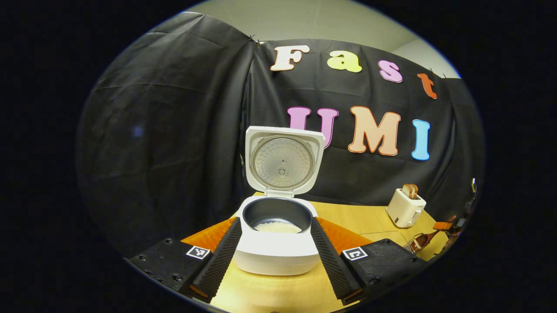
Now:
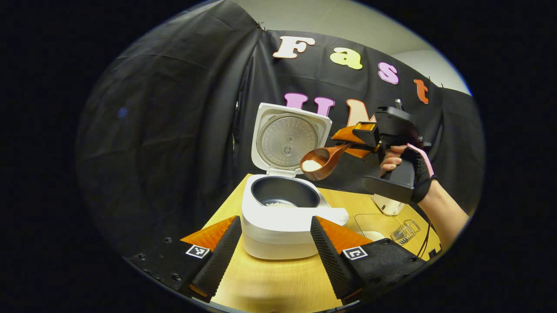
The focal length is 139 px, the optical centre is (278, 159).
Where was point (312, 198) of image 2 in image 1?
[306, 217]
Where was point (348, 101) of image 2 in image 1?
[352, 108]
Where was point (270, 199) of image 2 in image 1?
[268, 219]
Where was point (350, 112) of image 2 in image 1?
[356, 121]
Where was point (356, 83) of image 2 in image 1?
[358, 87]
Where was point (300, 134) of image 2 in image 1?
[292, 154]
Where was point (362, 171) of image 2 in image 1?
[377, 181]
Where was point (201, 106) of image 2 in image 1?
[204, 129]
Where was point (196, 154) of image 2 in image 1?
[204, 174]
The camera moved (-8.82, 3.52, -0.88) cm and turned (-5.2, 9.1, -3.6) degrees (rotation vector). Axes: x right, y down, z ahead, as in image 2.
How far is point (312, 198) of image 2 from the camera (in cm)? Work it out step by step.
Match in image 1: (306, 217)
Lens distortion: too large to triangulate
Estimated depth ≈ 40.1 cm
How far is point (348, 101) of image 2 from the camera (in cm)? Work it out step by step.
Match in image 1: (352, 108)
Lens distortion: too large to triangulate
Estimated depth ≈ 69.9 cm
